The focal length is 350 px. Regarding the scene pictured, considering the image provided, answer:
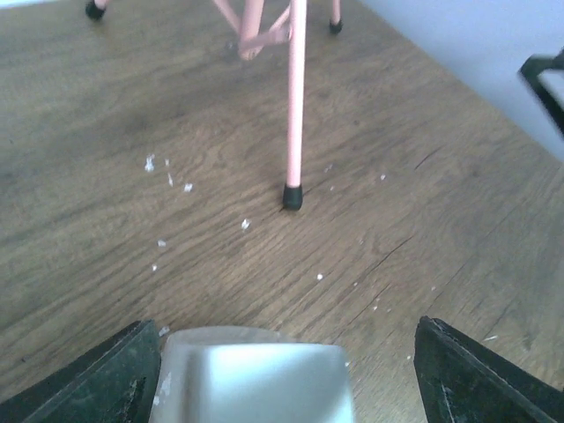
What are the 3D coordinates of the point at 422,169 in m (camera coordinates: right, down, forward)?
(0.170, -0.056, 0.428)

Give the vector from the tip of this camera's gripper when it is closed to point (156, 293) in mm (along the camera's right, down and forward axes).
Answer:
(-105, 29, 183)

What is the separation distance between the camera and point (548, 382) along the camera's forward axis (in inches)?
12.62

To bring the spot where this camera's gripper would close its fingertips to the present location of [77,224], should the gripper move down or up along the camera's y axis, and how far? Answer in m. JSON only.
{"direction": "up", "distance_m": 0.026}

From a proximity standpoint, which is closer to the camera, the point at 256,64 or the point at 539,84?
the point at 539,84

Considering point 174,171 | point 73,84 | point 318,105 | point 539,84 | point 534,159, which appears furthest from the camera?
point 534,159

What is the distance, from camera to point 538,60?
27.2cm

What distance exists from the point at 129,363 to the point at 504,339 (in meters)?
0.367

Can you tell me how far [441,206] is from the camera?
0.404m

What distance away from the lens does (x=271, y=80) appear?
44.8cm

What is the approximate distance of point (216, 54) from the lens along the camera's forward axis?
44.9cm

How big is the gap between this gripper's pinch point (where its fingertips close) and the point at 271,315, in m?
0.203

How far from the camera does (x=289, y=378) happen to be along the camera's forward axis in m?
0.085

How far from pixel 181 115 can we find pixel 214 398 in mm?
352

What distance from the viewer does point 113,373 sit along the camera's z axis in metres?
0.071

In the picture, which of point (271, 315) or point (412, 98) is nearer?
point (271, 315)

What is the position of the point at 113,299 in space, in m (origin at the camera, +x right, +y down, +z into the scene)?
(-0.135, 0.066, 0.268)

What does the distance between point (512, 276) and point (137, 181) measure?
0.405m

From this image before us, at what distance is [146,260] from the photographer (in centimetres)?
29.0

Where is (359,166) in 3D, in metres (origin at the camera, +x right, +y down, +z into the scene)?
(0.086, -0.057, 0.405)

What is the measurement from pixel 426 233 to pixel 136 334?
0.352 m

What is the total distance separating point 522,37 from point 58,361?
691 millimetres

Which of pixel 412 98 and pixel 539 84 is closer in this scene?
pixel 539 84

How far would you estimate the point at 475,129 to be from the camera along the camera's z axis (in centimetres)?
49.8

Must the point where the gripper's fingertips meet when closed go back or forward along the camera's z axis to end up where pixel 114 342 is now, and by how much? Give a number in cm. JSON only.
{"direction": "back", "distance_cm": 1.9}

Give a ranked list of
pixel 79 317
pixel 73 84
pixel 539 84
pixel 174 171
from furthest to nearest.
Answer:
pixel 73 84
pixel 174 171
pixel 539 84
pixel 79 317

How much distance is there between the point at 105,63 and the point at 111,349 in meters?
0.417
